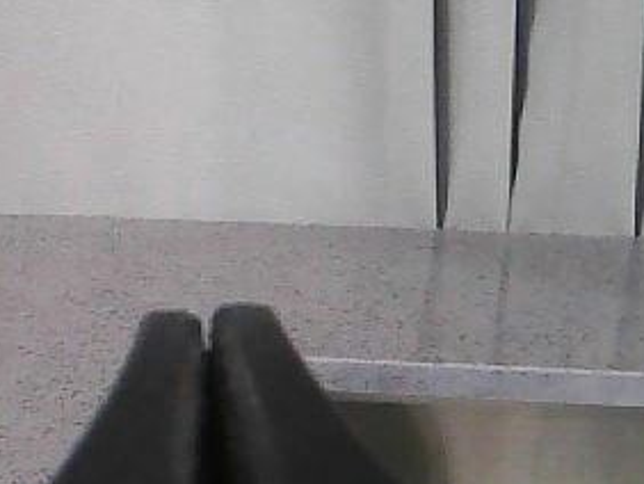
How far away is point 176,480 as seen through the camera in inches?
3.17

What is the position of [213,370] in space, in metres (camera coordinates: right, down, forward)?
(-0.010, 0.011, 0.101)

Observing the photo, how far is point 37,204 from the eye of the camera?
0.629 meters

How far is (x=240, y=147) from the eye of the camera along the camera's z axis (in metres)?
0.629

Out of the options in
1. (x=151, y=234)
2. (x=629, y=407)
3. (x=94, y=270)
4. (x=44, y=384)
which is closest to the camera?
(x=44, y=384)

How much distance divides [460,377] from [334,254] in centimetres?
13.0

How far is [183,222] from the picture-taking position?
2.062 feet

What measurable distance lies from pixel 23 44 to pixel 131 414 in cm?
54.5

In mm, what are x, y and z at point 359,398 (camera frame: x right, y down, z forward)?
(14, 64, 487)

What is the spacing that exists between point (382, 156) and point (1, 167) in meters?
0.215

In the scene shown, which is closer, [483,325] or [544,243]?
[483,325]

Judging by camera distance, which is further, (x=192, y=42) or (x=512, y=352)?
(x=192, y=42)

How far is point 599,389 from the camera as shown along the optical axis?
19.39 inches

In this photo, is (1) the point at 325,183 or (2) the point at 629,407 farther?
(1) the point at 325,183

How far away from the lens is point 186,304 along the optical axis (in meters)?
0.522

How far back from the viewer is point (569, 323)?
0.536m

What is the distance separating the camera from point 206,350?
106 mm

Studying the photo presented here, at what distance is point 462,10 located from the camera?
611 millimetres

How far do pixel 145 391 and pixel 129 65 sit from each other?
53.6 cm

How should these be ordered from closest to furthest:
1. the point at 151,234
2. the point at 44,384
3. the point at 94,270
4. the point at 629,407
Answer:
the point at 44,384, the point at 629,407, the point at 94,270, the point at 151,234

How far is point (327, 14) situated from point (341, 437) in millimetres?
539

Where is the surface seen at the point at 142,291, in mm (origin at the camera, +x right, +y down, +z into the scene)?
(-85, 24, 534)

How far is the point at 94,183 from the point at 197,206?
0.197ft
